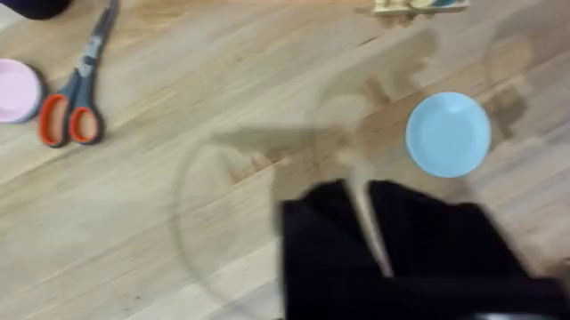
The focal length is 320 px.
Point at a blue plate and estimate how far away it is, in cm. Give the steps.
Pixel: (449, 133)
Edges: (405, 135), (491, 135)
Span in pixels = 491 - 405 = 86 px
Physical span ≈ 11.7 cm
Distance = focal length · physical span / span in pixels = 320 · 11.7 / 86 = 43.5 cm
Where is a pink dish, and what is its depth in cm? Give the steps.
Pixel: (18, 91)
Edges: (21, 62), (21, 122)
Span in pixels = 122 - 62 = 60 px
Physical span ≈ 7.5 cm
Distance = focal length · physical span / span in pixels = 320 · 7.5 / 60 = 40.0 cm
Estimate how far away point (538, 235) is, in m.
0.45
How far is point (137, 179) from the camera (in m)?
0.42
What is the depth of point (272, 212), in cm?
43.2
